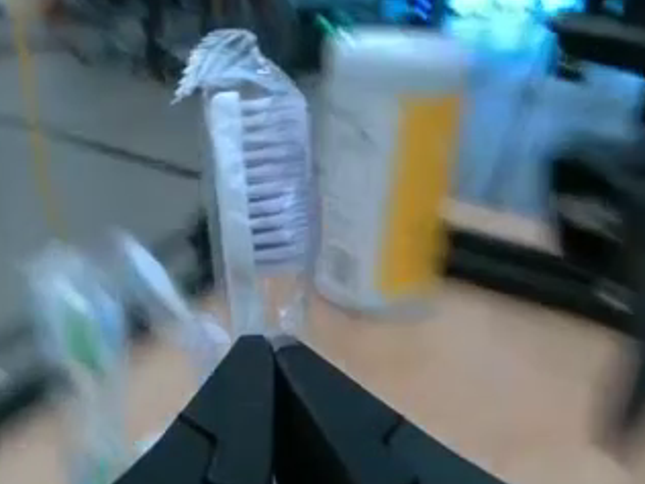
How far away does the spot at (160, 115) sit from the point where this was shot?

389.4 cm.

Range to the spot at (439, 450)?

7.1 cm.

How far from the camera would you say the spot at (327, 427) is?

7.4 cm.

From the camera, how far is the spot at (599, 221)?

25.6 cm.

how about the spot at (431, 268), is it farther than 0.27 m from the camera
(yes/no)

Yes.

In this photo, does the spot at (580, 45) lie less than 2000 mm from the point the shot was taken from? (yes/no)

Yes.

